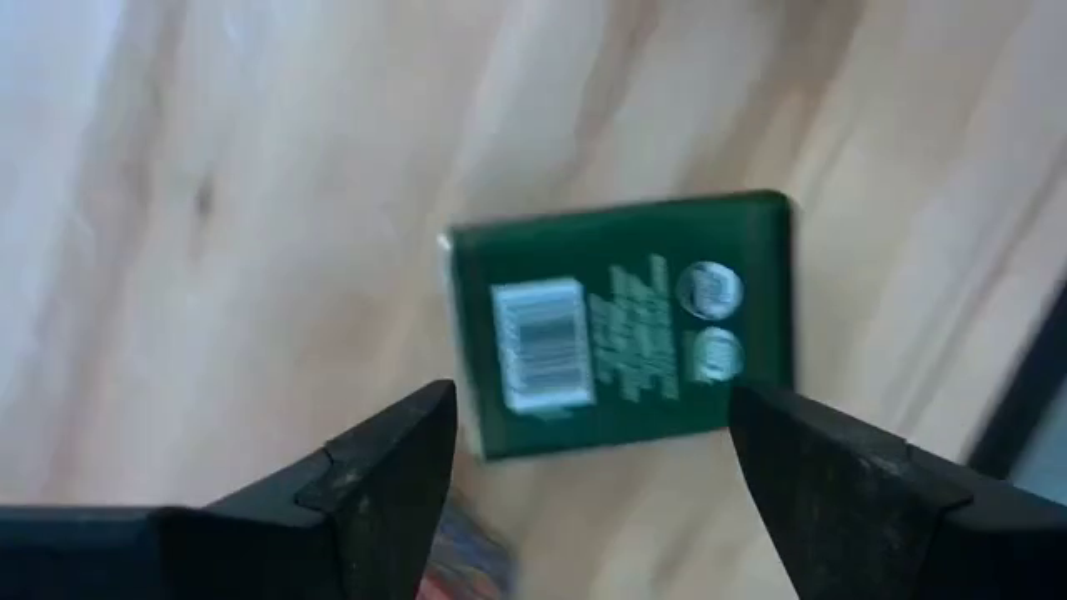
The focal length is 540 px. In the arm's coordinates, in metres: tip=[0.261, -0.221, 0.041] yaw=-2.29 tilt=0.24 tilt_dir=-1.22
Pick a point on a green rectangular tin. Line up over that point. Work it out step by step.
Green rectangular tin: pixel (621, 320)
Going straight down, the gripper lands at: (572, 375)
Error right in the picture ≈ 0.011 m
Error up in the picture ≈ 0.013 m
Picture right, in the arm's axes = (cos(yaw), sin(yaw)) = (cos(-2.29), sin(-2.29)) = (-0.659, -0.752)
Picture up, in the arm's axes = (-sin(yaw), cos(yaw)) = (0.752, -0.659)
Move = error right × picture right + error up × picture up = 0.011 × (-0.659, -0.752) + 0.013 × (0.752, -0.659) = (0.003, -0.017) m
Goal = tip + move = (0.261, -0.221) + (0.003, -0.017) = (0.264, -0.238) m
Distance to move = √(0.003² + (-0.017)²) = 0.017 m
Lined up to begin with (within 0.02 m)? 0.017 < 0.02, so yes
